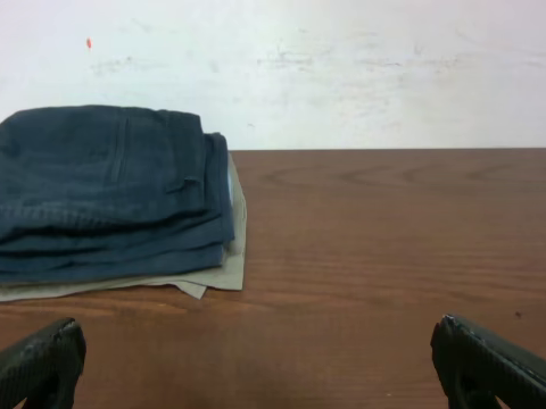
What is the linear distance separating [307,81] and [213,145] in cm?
21.1

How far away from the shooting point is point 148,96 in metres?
0.55

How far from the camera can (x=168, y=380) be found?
260 mm

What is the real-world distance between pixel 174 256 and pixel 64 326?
24.4 centimetres

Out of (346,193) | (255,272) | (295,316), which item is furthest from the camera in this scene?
(346,193)

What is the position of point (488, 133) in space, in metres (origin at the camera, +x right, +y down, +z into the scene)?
(0.363, -0.120, 0.632)

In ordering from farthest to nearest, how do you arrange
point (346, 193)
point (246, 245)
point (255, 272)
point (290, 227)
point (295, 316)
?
point (346, 193) > point (290, 227) > point (246, 245) > point (255, 272) > point (295, 316)

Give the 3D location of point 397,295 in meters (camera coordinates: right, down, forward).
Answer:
(0.113, 0.084, 0.341)

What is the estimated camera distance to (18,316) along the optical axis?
30.1cm

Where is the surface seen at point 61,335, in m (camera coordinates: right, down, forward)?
(-0.048, 0.030, 0.082)

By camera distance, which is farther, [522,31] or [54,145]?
[522,31]

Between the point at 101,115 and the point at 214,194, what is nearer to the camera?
the point at 214,194

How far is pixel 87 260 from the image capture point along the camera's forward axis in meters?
0.30

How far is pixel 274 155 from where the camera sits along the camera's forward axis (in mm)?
596

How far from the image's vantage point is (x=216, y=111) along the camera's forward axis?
573 millimetres

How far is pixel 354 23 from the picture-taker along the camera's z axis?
0.53 meters

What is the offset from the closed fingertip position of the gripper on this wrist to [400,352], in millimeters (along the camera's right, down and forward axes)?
(104, 82, 194)

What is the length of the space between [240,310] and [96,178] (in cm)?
19.5

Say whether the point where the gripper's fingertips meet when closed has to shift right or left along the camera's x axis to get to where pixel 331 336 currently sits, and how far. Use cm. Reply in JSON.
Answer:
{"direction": "right", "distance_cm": 5.1}

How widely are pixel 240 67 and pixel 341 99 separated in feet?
0.54

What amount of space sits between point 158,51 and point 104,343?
40.9 centimetres

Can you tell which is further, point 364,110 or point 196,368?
point 364,110

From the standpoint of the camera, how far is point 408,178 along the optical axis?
0.54 meters

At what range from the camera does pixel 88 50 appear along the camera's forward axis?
51.5 centimetres

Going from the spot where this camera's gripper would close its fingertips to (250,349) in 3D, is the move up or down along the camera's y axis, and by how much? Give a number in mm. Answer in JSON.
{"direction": "down", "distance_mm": 79}

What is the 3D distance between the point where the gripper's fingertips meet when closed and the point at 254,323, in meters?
0.22

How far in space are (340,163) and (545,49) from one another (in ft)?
1.16
